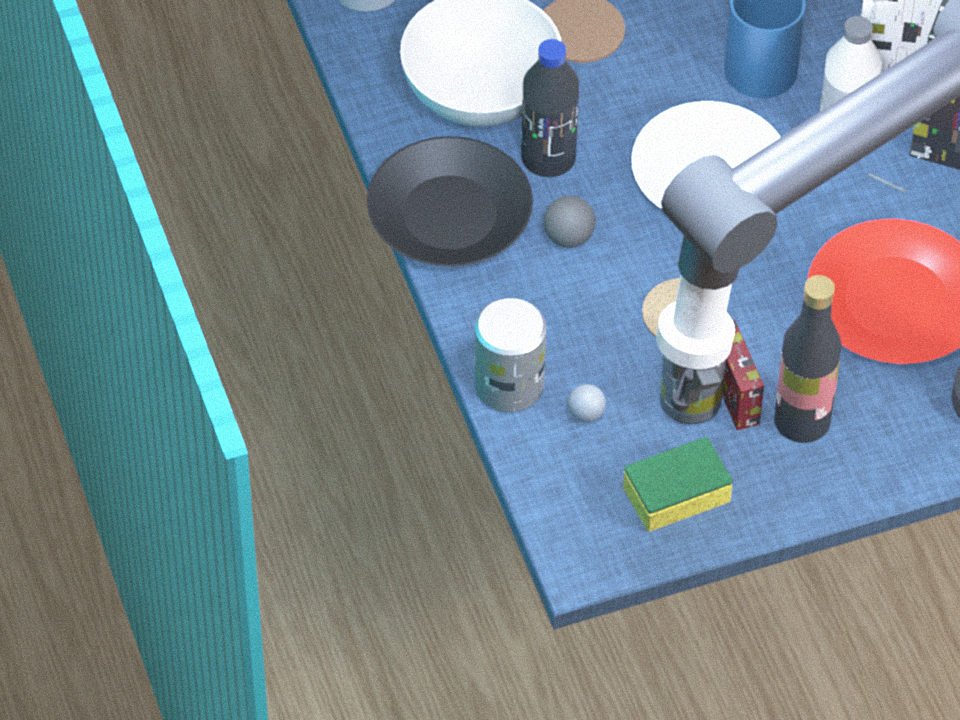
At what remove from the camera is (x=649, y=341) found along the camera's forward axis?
4.030 m

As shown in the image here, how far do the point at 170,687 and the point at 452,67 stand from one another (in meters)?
0.808

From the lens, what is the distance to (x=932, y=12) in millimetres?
4096

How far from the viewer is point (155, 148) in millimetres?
5153

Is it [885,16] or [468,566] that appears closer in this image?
[885,16]

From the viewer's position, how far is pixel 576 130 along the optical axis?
413.0cm

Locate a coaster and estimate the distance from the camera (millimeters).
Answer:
[587, 28], 4285 millimeters

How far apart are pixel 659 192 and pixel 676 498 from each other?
1.388 ft

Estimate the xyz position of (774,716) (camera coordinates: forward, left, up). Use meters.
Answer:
(4.629, -0.362, -0.438)

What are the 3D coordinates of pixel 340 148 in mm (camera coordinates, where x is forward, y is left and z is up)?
(5155, 191, 289)

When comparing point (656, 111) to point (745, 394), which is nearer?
point (745, 394)

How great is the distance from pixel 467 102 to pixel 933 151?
0.522m

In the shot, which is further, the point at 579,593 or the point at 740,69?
the point at 740,69

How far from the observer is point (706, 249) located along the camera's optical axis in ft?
10.983

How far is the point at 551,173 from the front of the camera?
4156 millimetres

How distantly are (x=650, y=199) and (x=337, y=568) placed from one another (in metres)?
0.857

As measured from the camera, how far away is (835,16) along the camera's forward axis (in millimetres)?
4303

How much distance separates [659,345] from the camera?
348.7cm

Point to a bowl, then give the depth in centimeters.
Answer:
(474, 57), 425.6 centimeters
